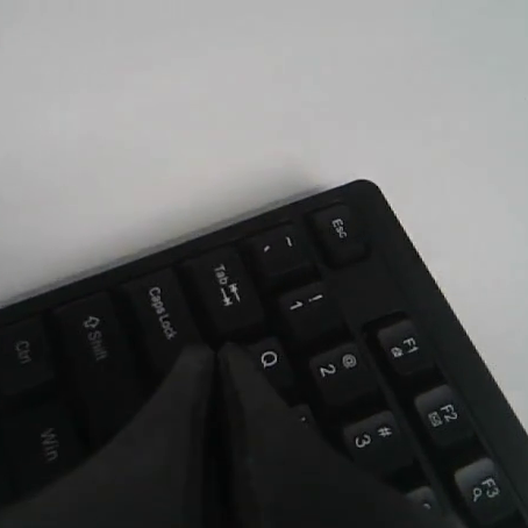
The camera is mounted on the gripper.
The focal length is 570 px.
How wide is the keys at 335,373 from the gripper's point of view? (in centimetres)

My estimate is 1.4 cm.

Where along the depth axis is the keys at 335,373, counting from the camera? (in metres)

Roughly 0.151 m from the viewpoint.

